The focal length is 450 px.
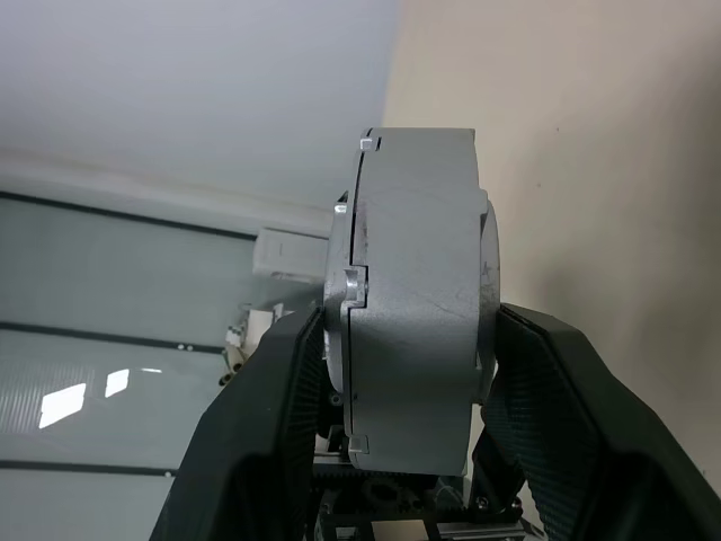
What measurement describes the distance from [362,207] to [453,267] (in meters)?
0.02

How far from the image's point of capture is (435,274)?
89mm

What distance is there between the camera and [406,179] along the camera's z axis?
0.10 meters

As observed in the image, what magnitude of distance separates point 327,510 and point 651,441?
10.5 centimetres

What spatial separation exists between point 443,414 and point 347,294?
0.108ft

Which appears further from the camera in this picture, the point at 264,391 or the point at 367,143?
the point at 367,143

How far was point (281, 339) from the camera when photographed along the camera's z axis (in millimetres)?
79

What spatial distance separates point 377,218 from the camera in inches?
3.77

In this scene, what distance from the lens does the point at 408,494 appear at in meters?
0.15

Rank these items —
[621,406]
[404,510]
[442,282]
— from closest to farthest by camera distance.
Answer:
1. [621,406]
2. [442,282]
3. [404,510]

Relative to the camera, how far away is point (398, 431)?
9.8 cm

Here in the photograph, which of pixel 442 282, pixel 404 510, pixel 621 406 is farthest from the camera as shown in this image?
pixel 404 510

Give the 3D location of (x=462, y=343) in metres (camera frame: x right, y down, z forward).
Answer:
(0.021, 0.014, 0.087)

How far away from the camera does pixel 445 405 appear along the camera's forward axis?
0.09 metres

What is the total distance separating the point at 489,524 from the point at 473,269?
0.336 ft

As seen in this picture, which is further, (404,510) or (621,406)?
(404,510)

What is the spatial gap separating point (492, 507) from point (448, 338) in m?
0.09

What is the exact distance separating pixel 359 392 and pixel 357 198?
0.138 ft

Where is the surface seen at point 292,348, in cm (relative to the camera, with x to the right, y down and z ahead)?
(-1.1, 1.3, 7.6)

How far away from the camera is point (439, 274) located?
0.09 meters

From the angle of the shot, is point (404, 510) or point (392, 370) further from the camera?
point (404, 510)

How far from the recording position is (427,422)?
0.314 feet

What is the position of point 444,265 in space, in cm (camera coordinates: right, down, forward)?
(1.8, -0.2, 8.9)
